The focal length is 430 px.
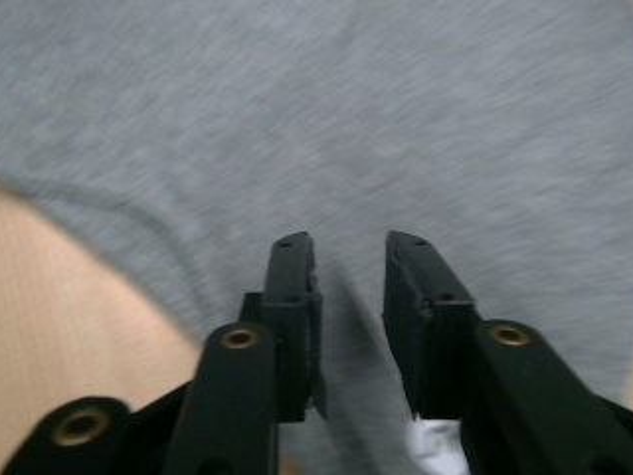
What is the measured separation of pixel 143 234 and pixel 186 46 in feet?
0.261

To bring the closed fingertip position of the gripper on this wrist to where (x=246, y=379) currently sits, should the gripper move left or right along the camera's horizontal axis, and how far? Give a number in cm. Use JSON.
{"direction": "left", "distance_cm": 1.7}

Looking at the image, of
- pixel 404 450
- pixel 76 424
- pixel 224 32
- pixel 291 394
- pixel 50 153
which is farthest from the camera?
pixel 224 32

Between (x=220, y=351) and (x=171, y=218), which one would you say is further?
(x=171, y=218)

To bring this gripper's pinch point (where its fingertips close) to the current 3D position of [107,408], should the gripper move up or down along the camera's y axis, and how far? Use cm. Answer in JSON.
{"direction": "down", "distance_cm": 1.7}

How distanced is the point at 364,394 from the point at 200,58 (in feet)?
0.451

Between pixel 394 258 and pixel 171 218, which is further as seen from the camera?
pixel 171 218

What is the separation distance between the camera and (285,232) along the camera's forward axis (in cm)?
14.7

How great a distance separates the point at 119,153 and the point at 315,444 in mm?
118

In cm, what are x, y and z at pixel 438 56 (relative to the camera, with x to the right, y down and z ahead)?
(4.8, -7.2, 17.0)

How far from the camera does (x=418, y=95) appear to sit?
0.164 m

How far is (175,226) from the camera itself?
143 millimetres

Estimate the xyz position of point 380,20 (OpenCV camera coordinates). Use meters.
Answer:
(0.026, -0.088, 0.175)

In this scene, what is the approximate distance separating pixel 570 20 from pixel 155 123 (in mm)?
172

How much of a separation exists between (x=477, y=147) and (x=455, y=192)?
0.068 feet

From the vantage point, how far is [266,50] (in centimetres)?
17.0

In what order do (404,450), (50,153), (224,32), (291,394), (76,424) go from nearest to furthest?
1. (76,424)
2. (291,394)
3. (404,450)
4. (50,153)
5. (224,32)

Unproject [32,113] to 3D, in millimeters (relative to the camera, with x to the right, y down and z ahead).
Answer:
(-105, -46, 157)

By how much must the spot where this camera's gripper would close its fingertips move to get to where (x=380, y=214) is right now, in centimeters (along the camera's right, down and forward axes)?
(1.5, -1.4, 3.8)

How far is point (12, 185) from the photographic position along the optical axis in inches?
5.69

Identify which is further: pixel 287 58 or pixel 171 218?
pixel 287 58

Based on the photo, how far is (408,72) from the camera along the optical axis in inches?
6.59

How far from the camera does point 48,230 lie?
0.461 feet

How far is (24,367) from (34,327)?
0.038 feet

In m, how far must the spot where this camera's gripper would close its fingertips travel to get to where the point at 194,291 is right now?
0.053

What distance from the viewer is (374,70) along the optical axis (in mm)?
167

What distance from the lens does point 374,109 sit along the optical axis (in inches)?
6.37
